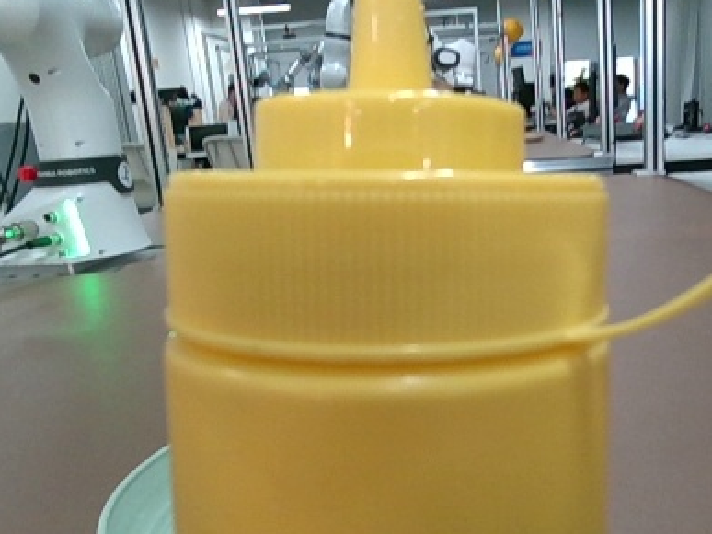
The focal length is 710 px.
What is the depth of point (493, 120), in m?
0.091
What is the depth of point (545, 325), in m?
0.083
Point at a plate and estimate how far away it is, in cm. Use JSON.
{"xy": [135, 525], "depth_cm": 29.1}
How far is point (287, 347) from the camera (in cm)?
7.7
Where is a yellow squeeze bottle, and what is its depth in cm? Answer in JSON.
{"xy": [389, 411], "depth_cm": 7.7}
